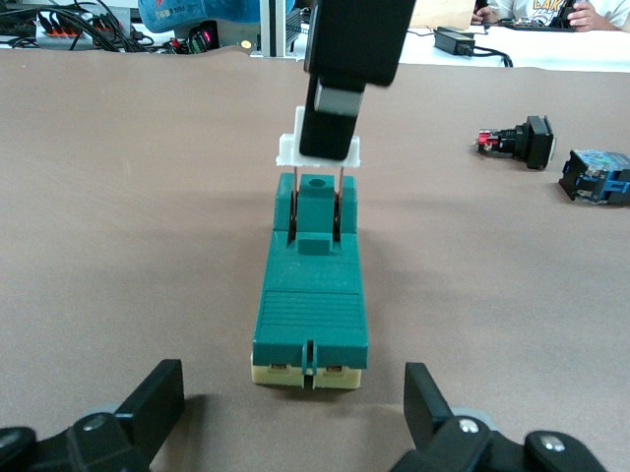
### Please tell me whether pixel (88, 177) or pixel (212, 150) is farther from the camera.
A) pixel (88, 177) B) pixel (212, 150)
B)

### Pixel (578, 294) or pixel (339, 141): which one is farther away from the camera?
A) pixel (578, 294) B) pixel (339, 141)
A)

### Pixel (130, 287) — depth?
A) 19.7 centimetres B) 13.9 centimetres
A)

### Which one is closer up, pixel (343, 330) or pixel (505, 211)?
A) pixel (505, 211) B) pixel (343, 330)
B)

